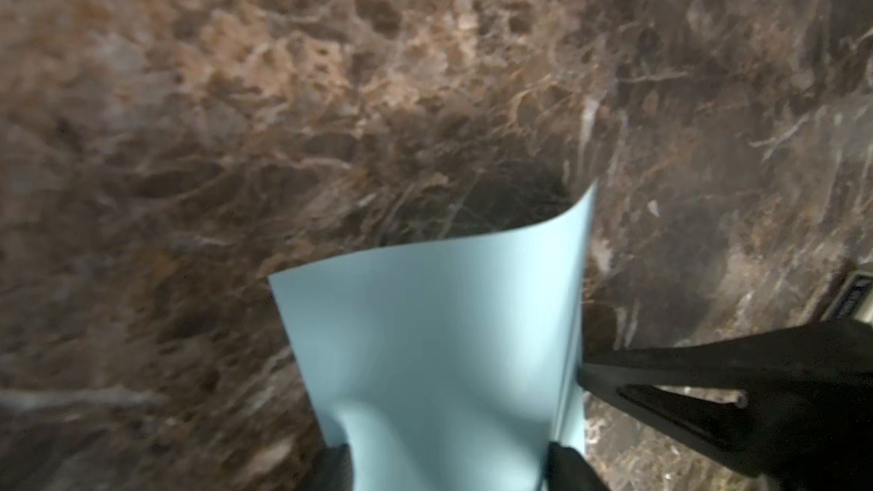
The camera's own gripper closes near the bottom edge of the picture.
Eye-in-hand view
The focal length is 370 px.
Please give the horizontal and the vertical move that line up the jaws with the marble located at (214,111). (Unit: m) Number only. Use signs: + is right and up.
-0.044, 0.079
Distance of the marble located at (214,111) from the lens (m)? Number only.
0.070
